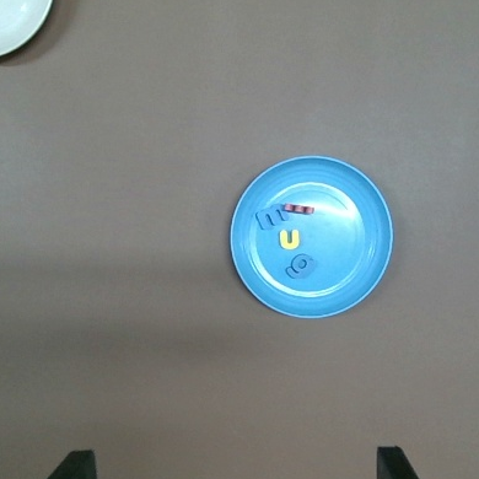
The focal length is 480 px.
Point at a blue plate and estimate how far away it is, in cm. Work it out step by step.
Pixel: (311, 225)
Endpoints: (231, 237), (392, 237)
Apparent size = 392 - 231 = 161 px
Physical size ≈ 19.6 cm
Distance from the camera = focal length · physical size / apparent size = 480 · 19.6 / 161 = 58.4 cm
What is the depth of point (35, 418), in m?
0.64
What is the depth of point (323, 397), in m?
0.63
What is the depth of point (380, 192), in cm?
56.9
